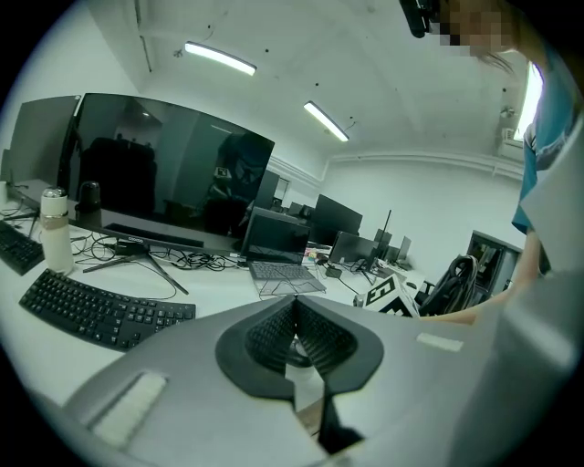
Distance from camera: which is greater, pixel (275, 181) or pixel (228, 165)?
pixel (275, 181)
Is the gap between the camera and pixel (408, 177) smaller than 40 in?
No.
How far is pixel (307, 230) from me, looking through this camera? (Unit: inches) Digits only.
28.1
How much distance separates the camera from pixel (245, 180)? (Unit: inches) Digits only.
13.5
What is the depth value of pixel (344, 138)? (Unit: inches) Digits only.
95.0
